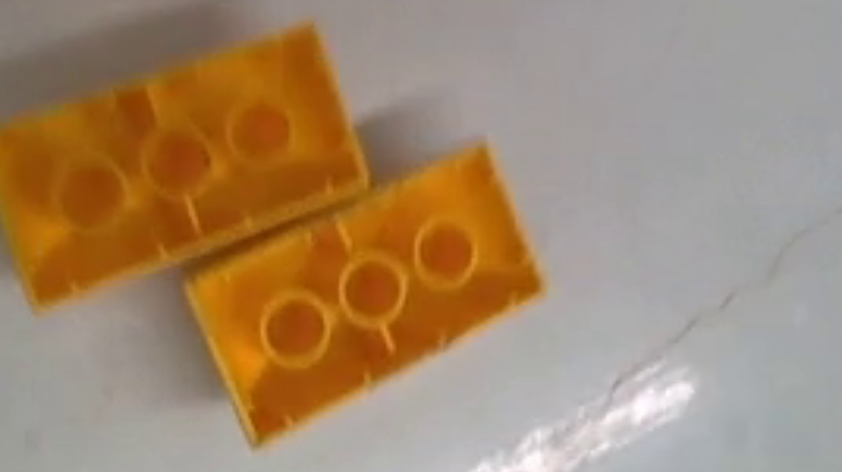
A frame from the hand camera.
approx. length of the yellow lego at column 114, row 184 - 2.5 inches
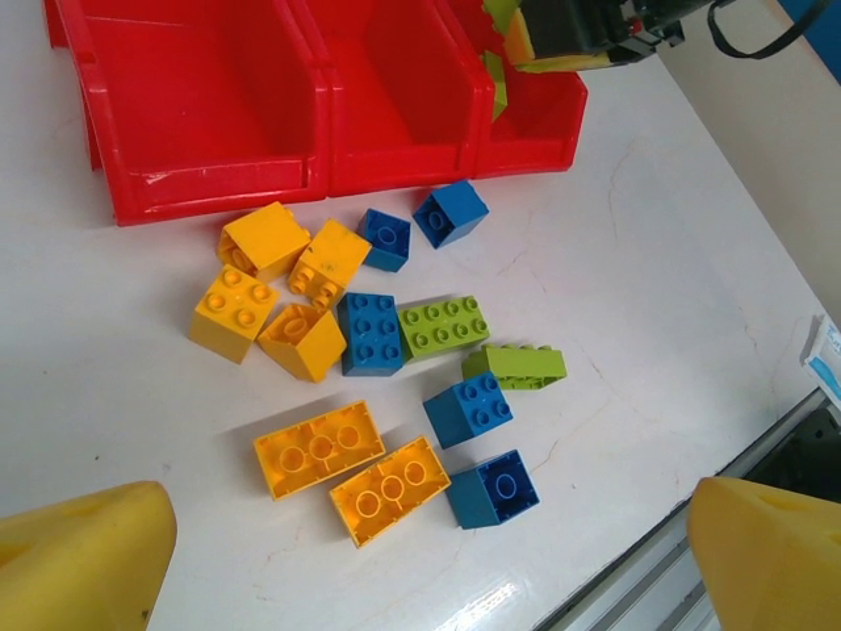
approx. length of the blue four-stud brick at column 369, row 327 - 1.9 inches
